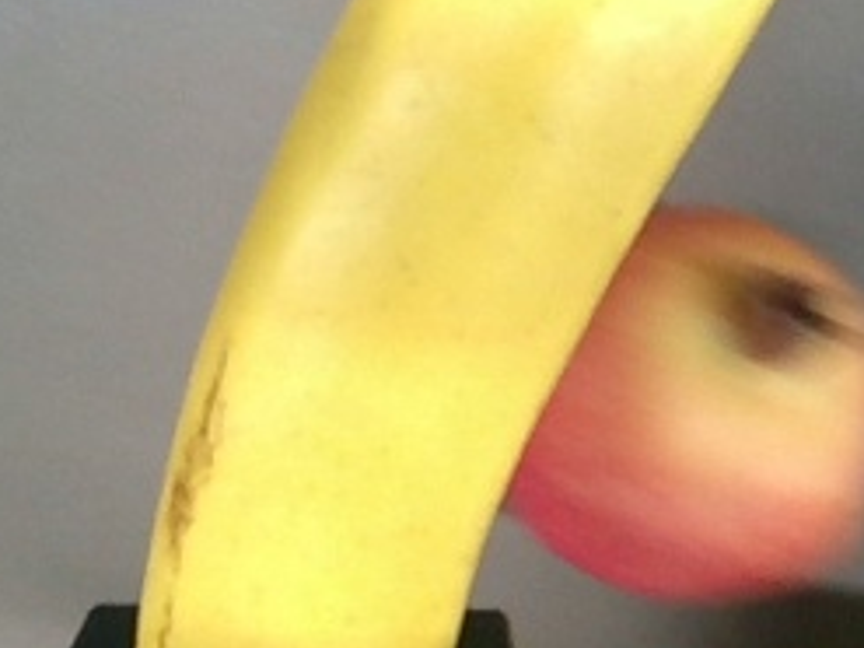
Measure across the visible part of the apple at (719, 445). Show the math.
Real span ≈ 7.4 cm
Opposite edges: (640, 594), (822, 254)
Span in the image = √((822 − 640)² + (594 − 254)²) = 386 px
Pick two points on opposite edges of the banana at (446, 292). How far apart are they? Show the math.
Real span ≈ 3.3 cm
Opposite edges: (249, 220), (574, 340)
Span in the image = √((574 − 249)² + (340 − 220)²) = 346 px
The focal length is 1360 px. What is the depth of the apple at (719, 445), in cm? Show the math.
Distance = focal length × real span / span in the image = 1360 × 7.4 / 386 = 26.1 cm
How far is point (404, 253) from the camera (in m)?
0.122
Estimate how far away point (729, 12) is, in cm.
12.0
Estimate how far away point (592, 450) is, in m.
0.252
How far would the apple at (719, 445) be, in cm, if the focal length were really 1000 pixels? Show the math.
Distance = focal length × real span / span in the image = 1000 × 7.4 / 386 = 19.2 cm
